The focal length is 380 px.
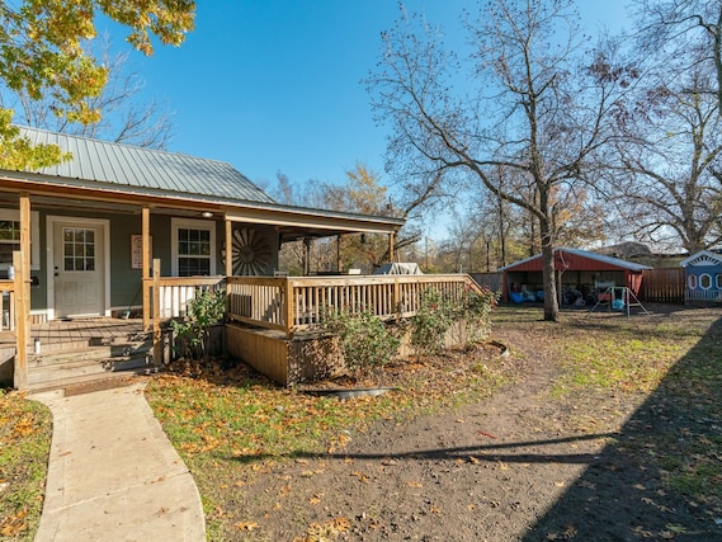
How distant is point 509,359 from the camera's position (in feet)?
24.3

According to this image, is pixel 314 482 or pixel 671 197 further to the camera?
pixel 671 197

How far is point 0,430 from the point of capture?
3.99 m

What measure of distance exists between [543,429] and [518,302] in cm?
1752

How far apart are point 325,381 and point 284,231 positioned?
6.80 m

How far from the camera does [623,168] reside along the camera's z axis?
1183 centimetres

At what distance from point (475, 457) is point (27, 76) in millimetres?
9940

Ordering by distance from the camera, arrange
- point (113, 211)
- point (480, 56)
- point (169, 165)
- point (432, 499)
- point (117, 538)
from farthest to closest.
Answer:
1. point (480, 56)
2. point (169, 165)
3. point (113, 211)
4. point (432, 499)
5. point (117, 538)

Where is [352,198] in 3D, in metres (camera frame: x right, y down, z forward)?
(-0.68, -5.16, 26.75)

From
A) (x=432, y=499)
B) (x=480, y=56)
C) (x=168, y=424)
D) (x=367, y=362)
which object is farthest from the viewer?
(x=480, y=56)

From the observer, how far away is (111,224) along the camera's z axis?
27.9 feet

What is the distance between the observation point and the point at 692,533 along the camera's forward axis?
2.54 m

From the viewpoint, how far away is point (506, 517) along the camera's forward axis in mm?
2689

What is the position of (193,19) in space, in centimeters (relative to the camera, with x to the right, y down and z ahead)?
(-305, -456, 668)

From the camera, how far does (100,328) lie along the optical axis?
7.01m

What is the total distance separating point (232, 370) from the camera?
21.4 ft

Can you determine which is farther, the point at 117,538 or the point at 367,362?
the point at 367,362

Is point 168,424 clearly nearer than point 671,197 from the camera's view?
Yes

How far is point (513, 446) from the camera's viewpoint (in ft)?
12.5

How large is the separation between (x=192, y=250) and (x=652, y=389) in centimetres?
979

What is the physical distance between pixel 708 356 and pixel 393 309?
6300mm

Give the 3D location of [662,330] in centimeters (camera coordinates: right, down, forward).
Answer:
(836, 166, 1080)

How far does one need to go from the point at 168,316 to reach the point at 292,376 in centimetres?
301
